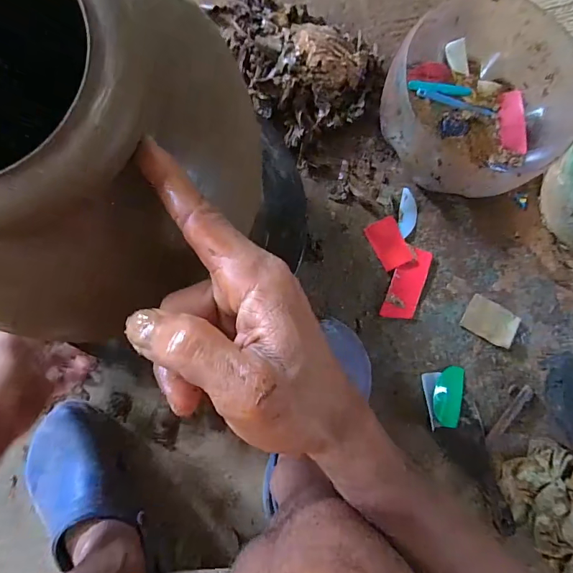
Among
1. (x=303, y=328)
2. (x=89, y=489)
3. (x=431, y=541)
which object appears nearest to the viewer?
(x=303, y=328)

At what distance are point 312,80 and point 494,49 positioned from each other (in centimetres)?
28.1

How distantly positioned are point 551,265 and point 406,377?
10.96 inches

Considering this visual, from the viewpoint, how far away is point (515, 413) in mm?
570

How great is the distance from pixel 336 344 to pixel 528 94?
0.475 m

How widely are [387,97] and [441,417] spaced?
1.436 ft

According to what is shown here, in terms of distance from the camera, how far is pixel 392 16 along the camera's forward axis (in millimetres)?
614

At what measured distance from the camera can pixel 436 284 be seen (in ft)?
1.938

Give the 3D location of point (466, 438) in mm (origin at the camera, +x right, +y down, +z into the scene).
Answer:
(253, 213, 568)

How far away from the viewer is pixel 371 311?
582 mm

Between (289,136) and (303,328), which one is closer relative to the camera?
(303,328)

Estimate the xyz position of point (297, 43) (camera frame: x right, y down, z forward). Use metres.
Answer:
(0.015, -0.328, 0.539)

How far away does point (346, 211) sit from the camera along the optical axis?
0.586 m

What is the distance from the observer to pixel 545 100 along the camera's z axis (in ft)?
1.866

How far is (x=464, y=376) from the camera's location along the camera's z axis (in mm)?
581

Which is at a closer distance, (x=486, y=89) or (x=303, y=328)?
(x=303, y=328)

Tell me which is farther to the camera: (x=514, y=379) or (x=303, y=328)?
(x=514, y=379)

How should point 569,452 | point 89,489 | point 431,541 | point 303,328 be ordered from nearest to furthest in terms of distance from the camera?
point 303,328 → point 431,541 → point 89,489 → point 569,452

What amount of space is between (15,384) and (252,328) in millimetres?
338

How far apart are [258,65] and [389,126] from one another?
201mm

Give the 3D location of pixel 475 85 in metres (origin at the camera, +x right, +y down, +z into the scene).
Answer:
(0.286, -0.304, 0.598)

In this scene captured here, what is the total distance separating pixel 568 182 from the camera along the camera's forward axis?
0.526 m

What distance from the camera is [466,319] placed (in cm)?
59.4
